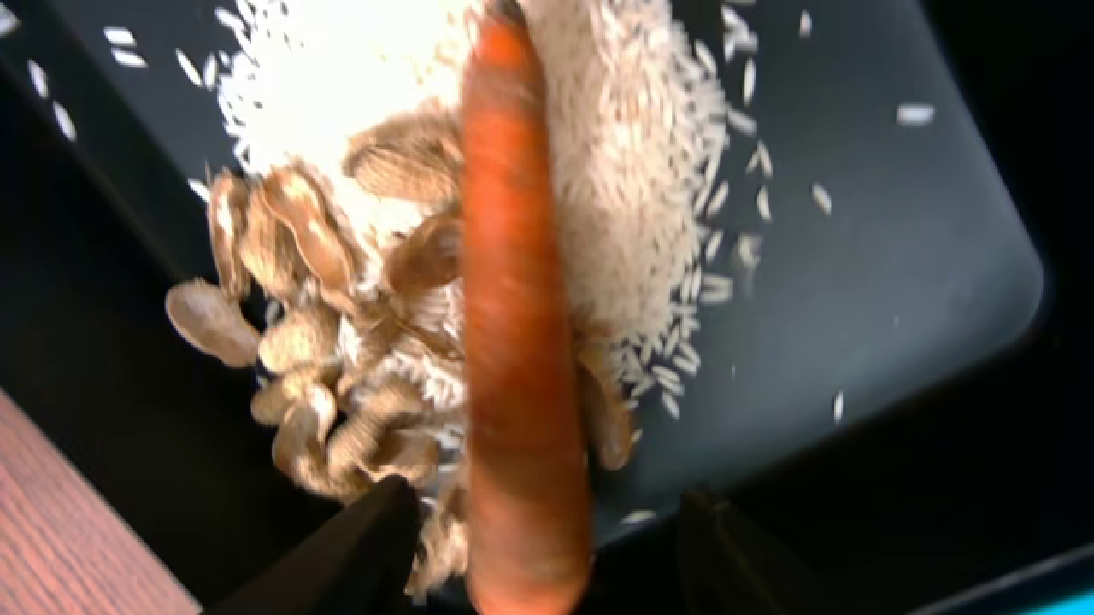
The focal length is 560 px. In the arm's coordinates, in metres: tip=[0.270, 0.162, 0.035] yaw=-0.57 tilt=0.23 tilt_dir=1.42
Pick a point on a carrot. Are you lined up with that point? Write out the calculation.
Carrot: pixel (530, 515)
Where the gripper would land: (547, 484)
Offset right in the image ≈ -0.003 m
Offset up in the image ≈ -0.005 m
Image right, in the arm's axes = (cos(yaw), sin(yaw)) = (cos(-0.57), sin(-0.57)) = (0.842, -0.540)
Image up, in the arm's axes = (-sin(yaw), cos(yaw)) = (0.540, 0.842)
Move = offset right × image right + offset up × image up = -0.003 × (0.842, -0.540) + (-0.005) × (0.540, 0.842) = (-0.005, -0.003) m
Target = tip + move = (0.270, 0.162) + (-0.005, -0.003) = (0.265, 0.159) m
Distance to move = √((-0.005)² + (-0.003)²) = 0.006 m
Lined up (within 0.02 m)? 0.006 < 0.02, so yes
